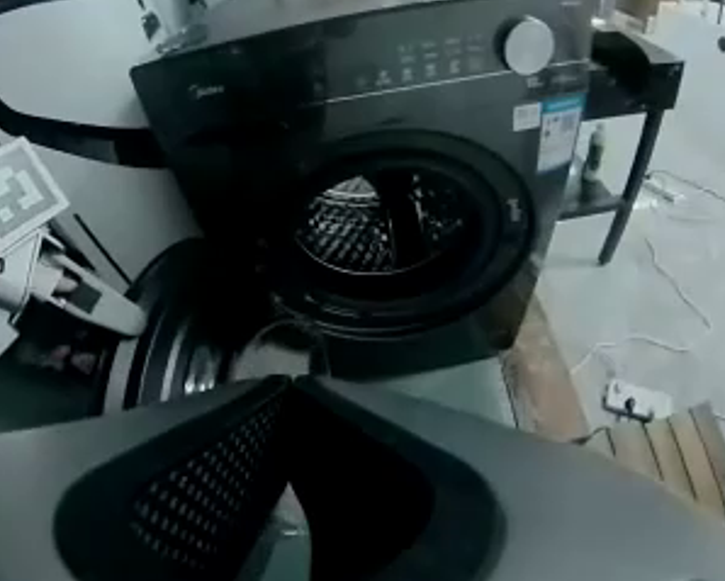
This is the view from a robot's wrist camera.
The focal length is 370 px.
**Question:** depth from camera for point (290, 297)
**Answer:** 69.6 centimeters

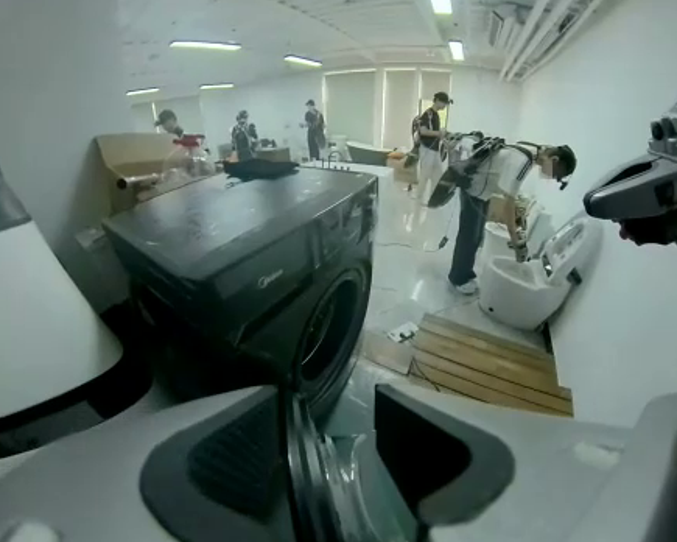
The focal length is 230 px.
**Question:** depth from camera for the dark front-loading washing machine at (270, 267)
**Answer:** 32.8 centimeters

